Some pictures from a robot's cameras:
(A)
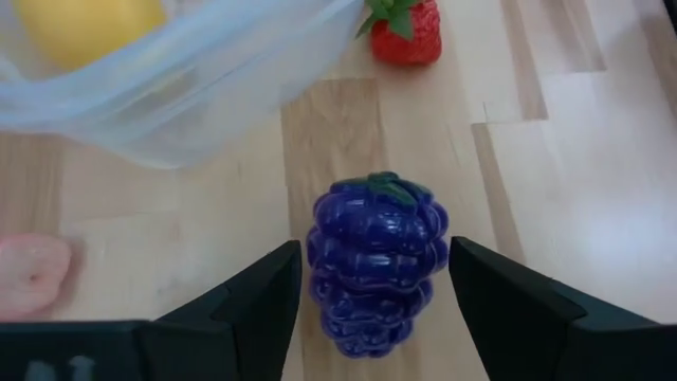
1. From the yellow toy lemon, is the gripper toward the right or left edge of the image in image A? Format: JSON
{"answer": "right"}
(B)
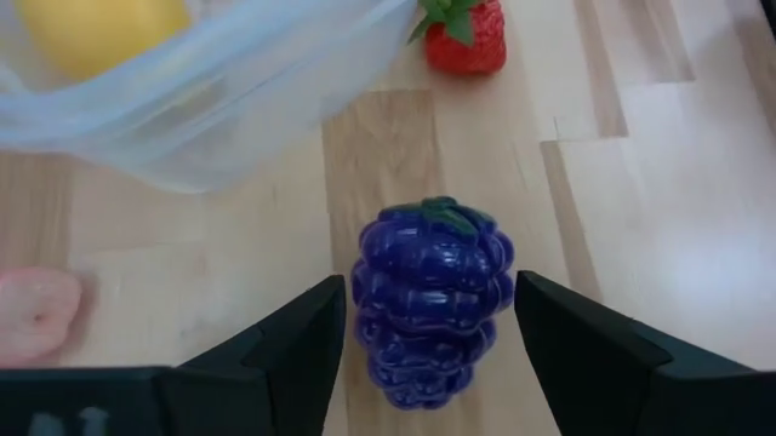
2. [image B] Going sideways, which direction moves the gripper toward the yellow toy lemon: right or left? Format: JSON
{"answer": "left"}
